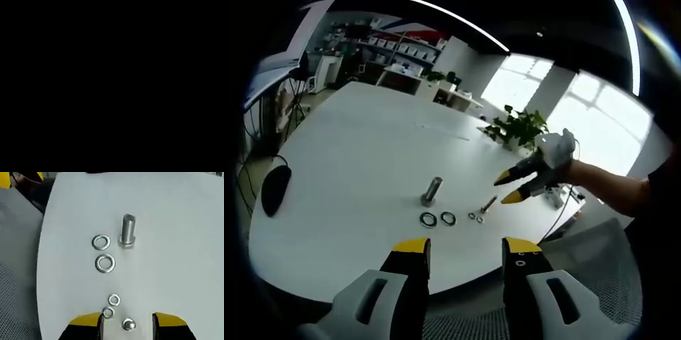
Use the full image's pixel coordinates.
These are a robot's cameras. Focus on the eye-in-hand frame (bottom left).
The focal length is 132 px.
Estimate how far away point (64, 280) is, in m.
0.214
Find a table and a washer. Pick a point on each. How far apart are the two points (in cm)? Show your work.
Table: pixel (195, 232), depth ≈ 28.4 cm
Washer: pixel (105, 263), depth ≈ 23.2 cm
Offset across the image ≈ 22.1 cm
Depth offset = 28.4 − 23.2 = 5.2 cm
Total distance = √(offset across the image² + depth offset²) = √(22.1² + 5.2²) = 22.7 cm
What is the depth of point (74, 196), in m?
0.331
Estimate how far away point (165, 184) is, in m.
0.386
